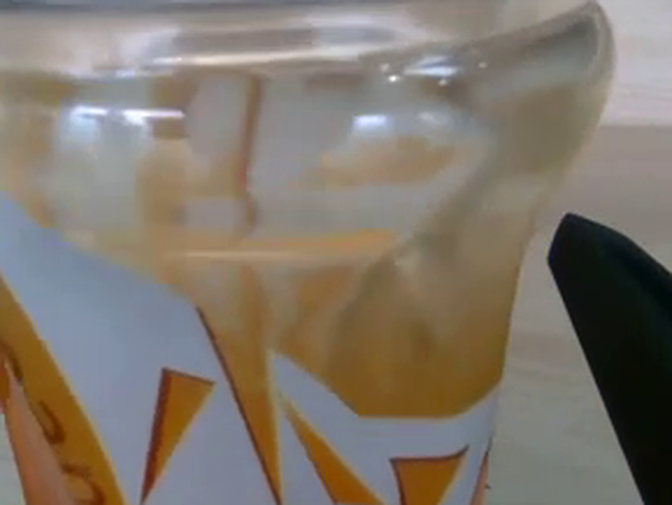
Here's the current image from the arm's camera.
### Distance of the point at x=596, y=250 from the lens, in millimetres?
Roughly 118 millimetres

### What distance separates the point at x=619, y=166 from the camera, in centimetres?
Roughly 42.5 centimetres

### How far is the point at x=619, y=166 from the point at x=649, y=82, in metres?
Roughly 0.062 metres

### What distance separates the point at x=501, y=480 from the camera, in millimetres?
Roughly 242 millimetres

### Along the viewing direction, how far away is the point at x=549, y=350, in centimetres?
Roughly 29.7 centimetres

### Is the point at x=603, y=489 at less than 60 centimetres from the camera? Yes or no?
Yes

